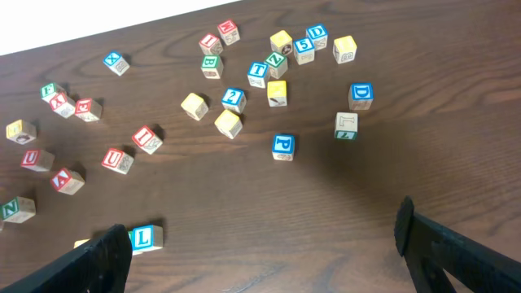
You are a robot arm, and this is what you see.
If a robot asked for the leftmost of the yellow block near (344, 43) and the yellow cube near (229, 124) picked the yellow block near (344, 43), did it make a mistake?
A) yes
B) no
A
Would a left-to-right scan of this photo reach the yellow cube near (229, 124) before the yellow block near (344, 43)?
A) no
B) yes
B
